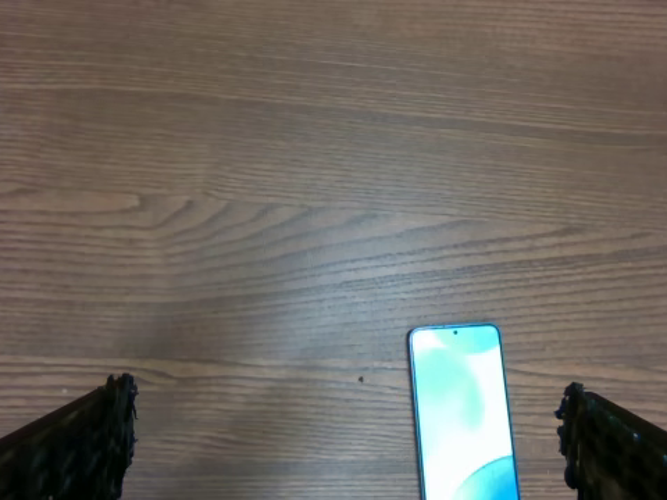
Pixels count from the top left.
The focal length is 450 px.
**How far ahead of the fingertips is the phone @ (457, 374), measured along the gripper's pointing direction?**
Still 20.2 centimetres.

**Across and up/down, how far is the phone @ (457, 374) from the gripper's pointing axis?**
The sideways and vertical offset from the gripper's axis to the phone @ (457, 374) is 8.1 centimetres to the right and 16.7 centimetres down.

